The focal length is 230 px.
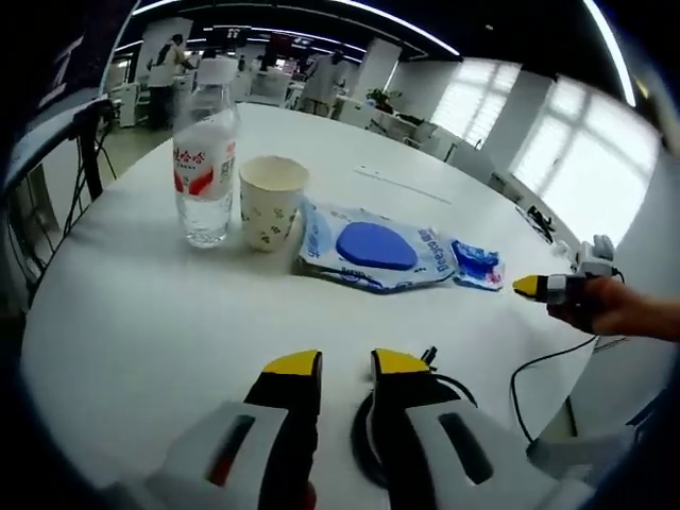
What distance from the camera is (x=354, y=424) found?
0.431 feet

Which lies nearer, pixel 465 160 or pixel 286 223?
pixel 286 223

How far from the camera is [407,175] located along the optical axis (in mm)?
596

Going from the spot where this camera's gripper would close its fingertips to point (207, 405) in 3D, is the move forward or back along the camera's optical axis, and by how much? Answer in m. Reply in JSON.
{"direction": "back", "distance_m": 0.019}

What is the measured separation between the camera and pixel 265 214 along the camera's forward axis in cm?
18.4

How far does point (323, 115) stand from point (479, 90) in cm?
287.3

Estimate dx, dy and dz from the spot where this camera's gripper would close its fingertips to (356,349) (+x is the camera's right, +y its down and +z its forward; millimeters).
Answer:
(11, 32, 57)

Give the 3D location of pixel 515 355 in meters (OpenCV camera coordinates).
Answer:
(0.246, 0.148, 0.230)

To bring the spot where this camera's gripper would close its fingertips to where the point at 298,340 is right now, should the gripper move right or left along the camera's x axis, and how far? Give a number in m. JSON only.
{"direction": "left", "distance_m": 0.037}

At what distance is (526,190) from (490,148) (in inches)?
37.98

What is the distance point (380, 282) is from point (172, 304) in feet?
0.683

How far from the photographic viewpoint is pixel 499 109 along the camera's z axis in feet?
7.607

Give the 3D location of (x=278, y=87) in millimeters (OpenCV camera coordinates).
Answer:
(-771, -1889, 1957)

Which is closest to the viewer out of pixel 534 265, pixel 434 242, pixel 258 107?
pixel 434 242

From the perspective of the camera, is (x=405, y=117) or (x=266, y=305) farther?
(x=405, y=117)

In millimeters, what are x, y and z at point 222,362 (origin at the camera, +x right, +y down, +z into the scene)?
(-91, 81, 133)

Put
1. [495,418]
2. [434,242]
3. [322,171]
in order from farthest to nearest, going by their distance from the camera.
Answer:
[322,171], [434,242], [495,418]

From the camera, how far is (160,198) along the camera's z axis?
221 mm

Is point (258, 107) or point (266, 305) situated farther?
point (258, 107)

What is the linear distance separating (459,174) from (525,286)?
3.128 feet

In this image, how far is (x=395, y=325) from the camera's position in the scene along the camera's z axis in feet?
0.701

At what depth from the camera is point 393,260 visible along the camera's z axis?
0.268 m

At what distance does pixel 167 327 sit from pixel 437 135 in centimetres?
401.7

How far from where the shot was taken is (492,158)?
2.541 m

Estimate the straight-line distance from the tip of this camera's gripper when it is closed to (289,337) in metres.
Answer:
0.065

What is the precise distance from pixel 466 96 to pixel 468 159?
2.602 metres

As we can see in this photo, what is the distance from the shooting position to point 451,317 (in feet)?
0.812
